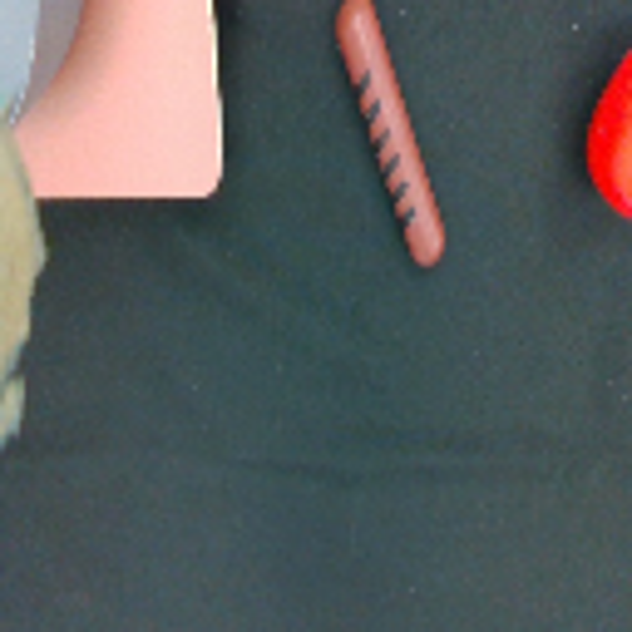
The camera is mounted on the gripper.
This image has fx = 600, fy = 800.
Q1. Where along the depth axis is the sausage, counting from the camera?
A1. 11.6 in

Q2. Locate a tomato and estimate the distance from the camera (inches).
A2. column 609, row 135, 11.4 in

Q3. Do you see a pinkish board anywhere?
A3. yes

